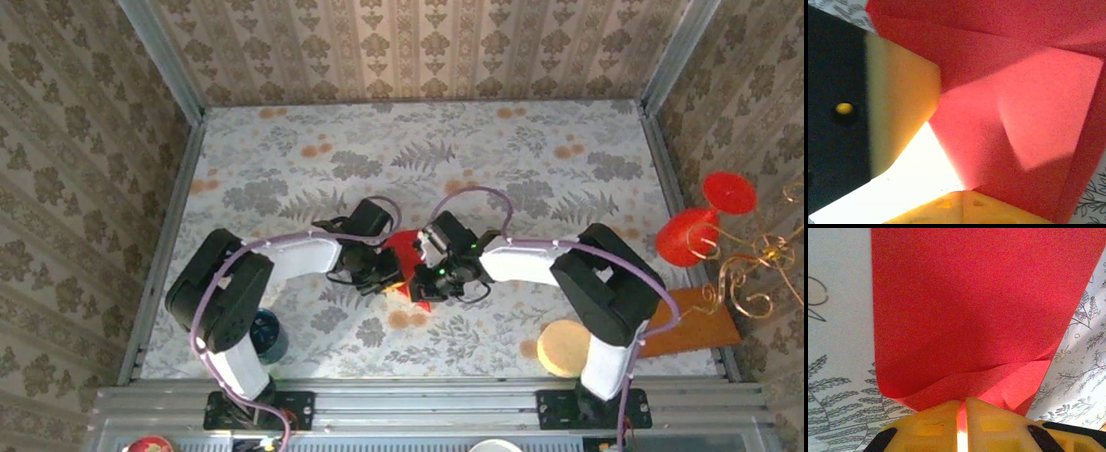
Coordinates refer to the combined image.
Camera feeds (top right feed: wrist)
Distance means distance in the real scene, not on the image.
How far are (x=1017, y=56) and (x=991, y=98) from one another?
16mm

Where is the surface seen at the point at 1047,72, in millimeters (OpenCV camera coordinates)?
(25, -11, 67)

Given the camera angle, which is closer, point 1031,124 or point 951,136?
point 1031,124

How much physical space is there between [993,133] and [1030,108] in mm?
16

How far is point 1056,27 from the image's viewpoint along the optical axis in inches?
2.49

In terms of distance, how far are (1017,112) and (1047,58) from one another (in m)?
0.018

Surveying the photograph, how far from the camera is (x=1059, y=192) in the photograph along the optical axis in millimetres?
75

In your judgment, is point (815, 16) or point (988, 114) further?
point (988, 114)

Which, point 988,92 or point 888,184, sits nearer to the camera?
point 988,92

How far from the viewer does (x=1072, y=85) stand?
0.064m

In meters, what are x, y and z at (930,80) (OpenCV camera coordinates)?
(-0.009, -0.010, 0.081)

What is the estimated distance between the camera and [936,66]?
85mm

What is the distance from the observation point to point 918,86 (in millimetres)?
72

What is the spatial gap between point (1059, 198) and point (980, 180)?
1.11 inches

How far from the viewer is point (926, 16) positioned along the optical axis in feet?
0.286

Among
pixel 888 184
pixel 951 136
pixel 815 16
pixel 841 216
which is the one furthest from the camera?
pixel 841 216

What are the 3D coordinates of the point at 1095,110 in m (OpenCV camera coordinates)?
(0.036, 0.000, 0.063)

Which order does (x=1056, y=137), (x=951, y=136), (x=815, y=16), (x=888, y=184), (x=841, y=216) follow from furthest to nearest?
(x=841, y=216) > (x=888, y=184) > (x=951, y=136) > (x=1056, y=137) > (x=815, y=16)

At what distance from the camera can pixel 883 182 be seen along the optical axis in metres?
0.136

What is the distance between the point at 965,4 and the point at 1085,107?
0.047 meters

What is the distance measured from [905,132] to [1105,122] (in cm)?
5.3

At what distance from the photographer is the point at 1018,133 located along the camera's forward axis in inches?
3.04

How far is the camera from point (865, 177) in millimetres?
61
